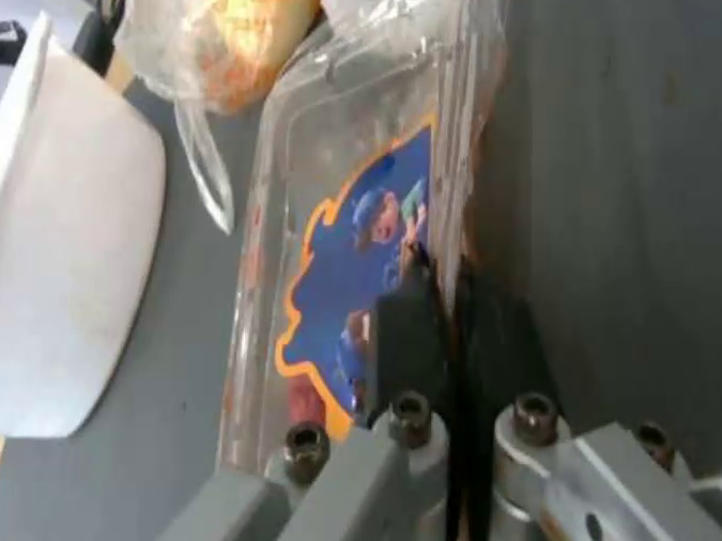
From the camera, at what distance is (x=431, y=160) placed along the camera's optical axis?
0.145 m

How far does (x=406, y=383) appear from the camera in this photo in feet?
0.332

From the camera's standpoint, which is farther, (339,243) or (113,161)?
(113,161)

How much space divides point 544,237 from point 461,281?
0.087ft

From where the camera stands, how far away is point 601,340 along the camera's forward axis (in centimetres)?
11.7

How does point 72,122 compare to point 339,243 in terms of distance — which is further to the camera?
point 72,122

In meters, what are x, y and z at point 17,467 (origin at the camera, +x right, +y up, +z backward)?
(-0.287, -0.125, -0.451)

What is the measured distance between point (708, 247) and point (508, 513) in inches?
2.46

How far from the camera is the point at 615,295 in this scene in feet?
0.385

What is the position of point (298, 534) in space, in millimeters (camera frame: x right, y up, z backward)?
(-8, -26, -68)

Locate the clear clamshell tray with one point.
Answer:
[351,220]

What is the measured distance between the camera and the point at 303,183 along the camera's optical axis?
192 millimetres

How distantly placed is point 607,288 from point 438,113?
0.059 meters

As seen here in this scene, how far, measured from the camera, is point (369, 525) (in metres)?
0.072

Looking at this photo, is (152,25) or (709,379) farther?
(152,25)

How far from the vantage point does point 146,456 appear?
0.277m

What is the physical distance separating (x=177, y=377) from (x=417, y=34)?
0.186 metres

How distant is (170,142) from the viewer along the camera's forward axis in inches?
15.27
